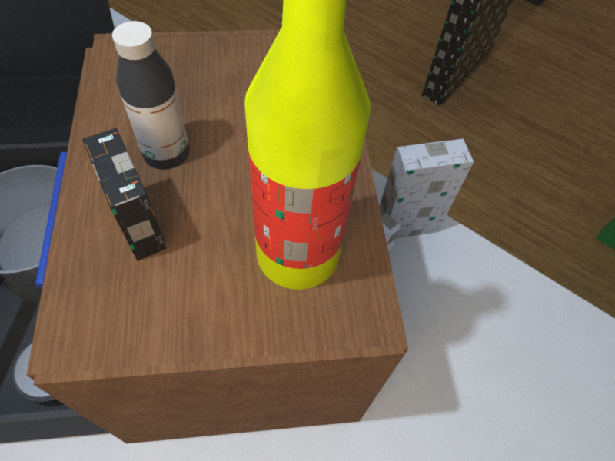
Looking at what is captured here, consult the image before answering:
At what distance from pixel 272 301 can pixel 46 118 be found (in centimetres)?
66.7

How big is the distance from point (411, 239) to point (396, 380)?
0.746 feet

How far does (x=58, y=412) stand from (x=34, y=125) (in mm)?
540

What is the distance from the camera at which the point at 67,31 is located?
2.929ft

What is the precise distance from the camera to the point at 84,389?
42.0cm

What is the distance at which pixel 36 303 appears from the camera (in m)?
0.717

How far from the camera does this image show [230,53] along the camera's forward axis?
601mm

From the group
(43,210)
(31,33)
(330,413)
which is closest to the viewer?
(330,413)

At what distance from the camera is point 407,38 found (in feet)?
7.639

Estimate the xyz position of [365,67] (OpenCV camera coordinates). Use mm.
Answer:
(251, -707, 2218)

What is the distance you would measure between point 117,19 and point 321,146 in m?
0.943

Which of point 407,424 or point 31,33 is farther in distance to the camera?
point 31,33

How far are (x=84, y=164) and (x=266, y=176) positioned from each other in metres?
0.270

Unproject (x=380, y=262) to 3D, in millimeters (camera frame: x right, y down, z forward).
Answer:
(66, 29, 467)

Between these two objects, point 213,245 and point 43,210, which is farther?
point 43,210

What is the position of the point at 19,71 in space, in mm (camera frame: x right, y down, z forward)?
(-523, -288, 931)

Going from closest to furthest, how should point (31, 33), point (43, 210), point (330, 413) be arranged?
point (330, 413)
point (43, 210)
point (31, 33)

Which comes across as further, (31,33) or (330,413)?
(31,33)

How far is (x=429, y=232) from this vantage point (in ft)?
2.675

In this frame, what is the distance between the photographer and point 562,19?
8.056 ft

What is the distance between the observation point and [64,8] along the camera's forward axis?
2.847 ft

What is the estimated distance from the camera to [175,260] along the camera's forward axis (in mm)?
458

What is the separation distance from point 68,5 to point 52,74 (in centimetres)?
13.8
